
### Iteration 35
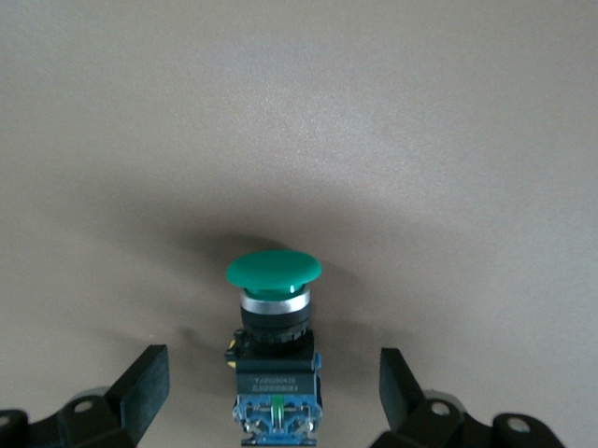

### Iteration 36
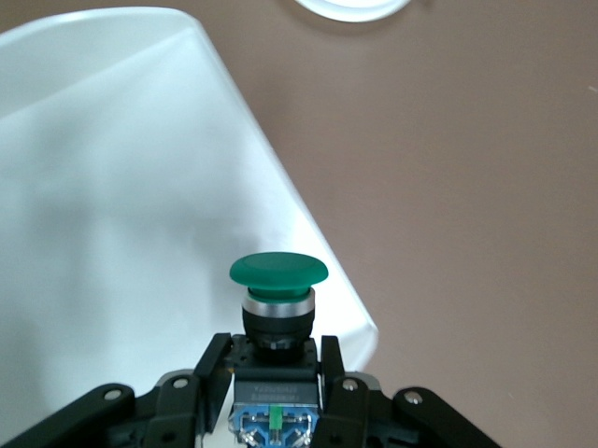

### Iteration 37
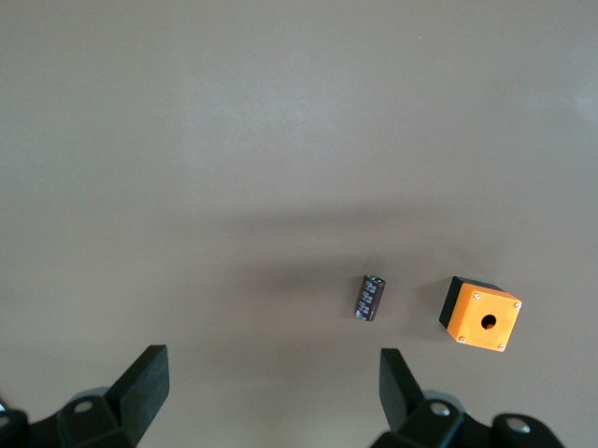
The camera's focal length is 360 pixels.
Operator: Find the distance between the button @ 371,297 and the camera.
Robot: That's 52.3 cm.
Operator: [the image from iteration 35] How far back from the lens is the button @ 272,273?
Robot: I'd say 13.9 cm.
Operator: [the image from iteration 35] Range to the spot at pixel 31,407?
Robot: Looks like 17.9 cm.
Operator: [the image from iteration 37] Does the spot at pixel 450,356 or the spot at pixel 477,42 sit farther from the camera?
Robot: That would be the spot at pixel 450,356.
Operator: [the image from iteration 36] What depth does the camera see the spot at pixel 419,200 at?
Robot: That's 34.9 cm.
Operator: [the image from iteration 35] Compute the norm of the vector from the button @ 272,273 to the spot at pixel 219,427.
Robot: Estimated: 9.8 cm.
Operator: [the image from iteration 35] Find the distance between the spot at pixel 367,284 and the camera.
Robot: Depth: 17.0 cm.
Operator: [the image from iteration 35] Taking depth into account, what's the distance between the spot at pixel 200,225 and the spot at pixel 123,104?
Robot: roughly 6.4 cm
